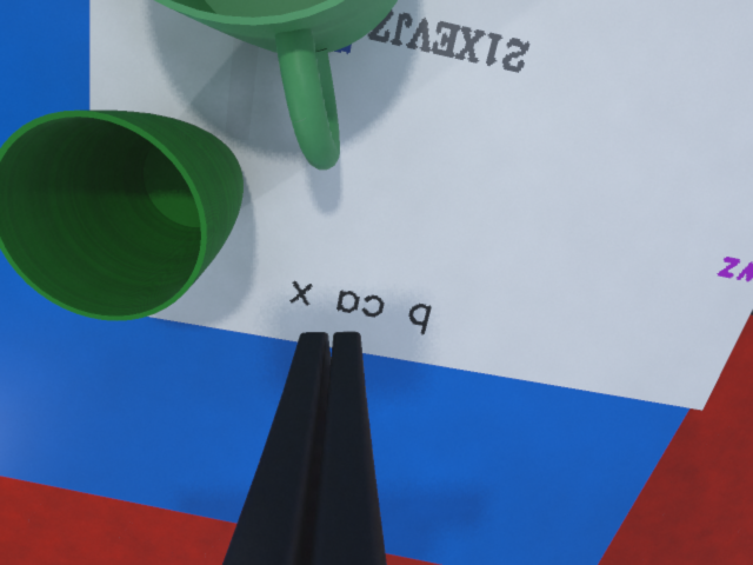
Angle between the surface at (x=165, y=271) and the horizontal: 85°
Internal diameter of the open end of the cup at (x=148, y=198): 57 millimeters
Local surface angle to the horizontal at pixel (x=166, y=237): 80°
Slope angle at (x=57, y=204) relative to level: 87°
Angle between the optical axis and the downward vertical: 20°
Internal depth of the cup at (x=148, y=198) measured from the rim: 79 millimeters
